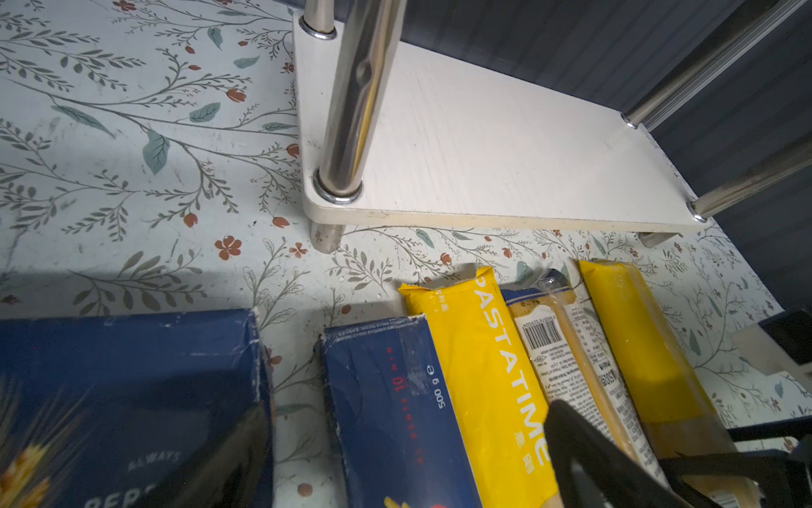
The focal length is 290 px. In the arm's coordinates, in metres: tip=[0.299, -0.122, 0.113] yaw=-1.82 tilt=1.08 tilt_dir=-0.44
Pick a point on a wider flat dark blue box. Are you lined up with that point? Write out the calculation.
Wider flat dark blue box: at (131, 374)
Where the gripper would land if lowered vertically: (360, 431)
Gap right in the picture ≈ -0.090 m
Gap up in the picture ≈ 0.013 m
Picture right, in the arm's axes = (cos(yaw), sin(yaw)) = (cos(-1.82), sin(-1.82)) = (-0.247, -0.969)
Picture up, in the arm's axes = (-sin(yaw), cos(yaw)) = (0.969, -0.247)
Move = gap right × picture right + gap up × picture up = -0.090 × (-0.247, -0.969) + 0.013 × (0.969, -0.247) = (0.035, 0.084) m
Goal = tip + move = (0.299, -0.122) + (0.035, 0.084) = (0.334, -0.038) m
Distance to move = √(0.035² + 0.084²) = 0.091 m
Lined up (within 0.02 m)? 0.091 ≥ 0.02, so no
